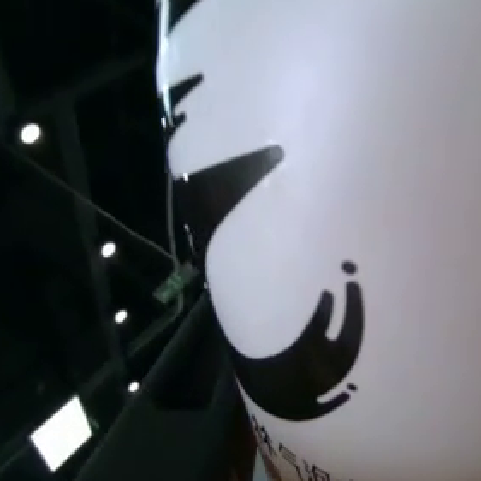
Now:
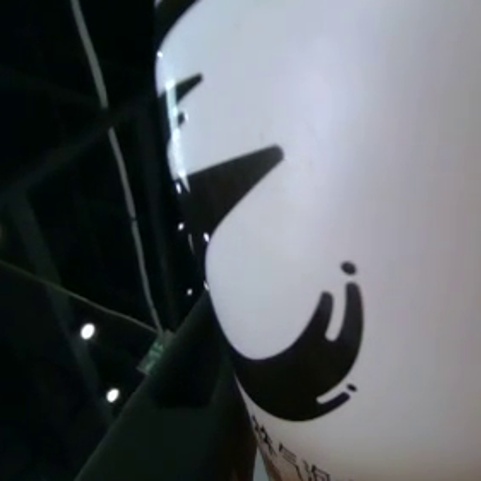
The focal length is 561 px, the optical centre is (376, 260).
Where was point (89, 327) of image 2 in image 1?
[111, 246]
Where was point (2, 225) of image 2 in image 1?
[46, 129]
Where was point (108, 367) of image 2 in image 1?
[122, 288]
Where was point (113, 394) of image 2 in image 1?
[122, 316]
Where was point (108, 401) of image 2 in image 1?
[116, 322]
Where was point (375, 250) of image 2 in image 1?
moved
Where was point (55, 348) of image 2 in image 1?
[74, 261]
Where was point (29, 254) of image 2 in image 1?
[66, 163]
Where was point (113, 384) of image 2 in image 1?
[124, 306]
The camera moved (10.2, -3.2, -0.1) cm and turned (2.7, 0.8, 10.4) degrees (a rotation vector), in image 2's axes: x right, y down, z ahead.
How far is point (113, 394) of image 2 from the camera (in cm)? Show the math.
In image 1: (122, 316)
Lens distortion: small
With the camera's turn undone = (122, 316) rotated by (-2.7, -0.8, -10.4) degrees = (127, 390)
Shift in x = 127 − 113 = 14 px
Pixels from centre = 127 − 376 = -249 px
Depth = (focal length × move right − pixels from centre × move ahead) ÷ shift = (561 × 10.2 − (-249) × (-0.1)) ÷ 14 = (5722.2 − 24.9) ÷ 14 = 5697.3 ÷ 14 = 406.9 cm
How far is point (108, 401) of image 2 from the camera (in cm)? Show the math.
In image 1: (116, 322)
Lens distortion: small
With the camera's turn undone = (116, 322) rotated by (-2.7, -0.8, -10.4) degrees = (122, 397)
Shift in x = 122 − 108 = 14 px
Pixels from centre = 122 − 376 = -254 px
Depth = (focal length × move right − pixels from centre × move ahead) ÷ shift = (561 × 10.2 − (-254) × (-0.1)) ÷ 14 = (5722.2 − 25.4) ÷ 14 = 5696.8 ÷ 14 = 406.9 cm
